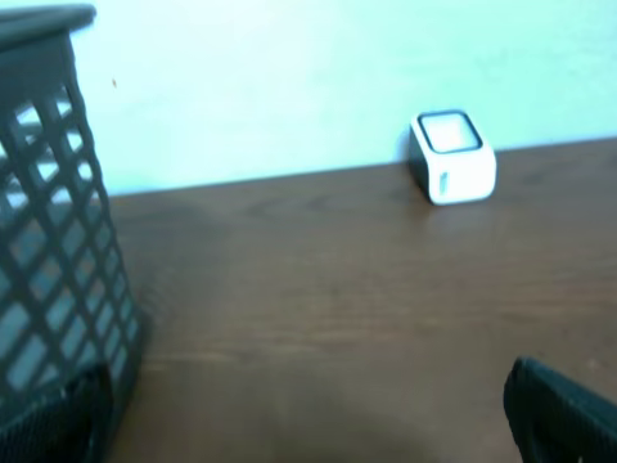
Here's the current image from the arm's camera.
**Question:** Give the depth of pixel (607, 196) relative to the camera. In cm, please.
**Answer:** 54.5 centimetres

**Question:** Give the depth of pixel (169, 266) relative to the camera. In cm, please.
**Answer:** 47.2 centimetres

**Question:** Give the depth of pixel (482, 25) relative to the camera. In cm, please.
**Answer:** 56.0 centimetres

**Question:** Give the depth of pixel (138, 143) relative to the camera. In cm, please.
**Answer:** 59.7 centimetres

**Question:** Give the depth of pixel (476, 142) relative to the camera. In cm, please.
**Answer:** 53.4 centimetres

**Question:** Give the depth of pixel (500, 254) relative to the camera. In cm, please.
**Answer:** 45.9 centimetres

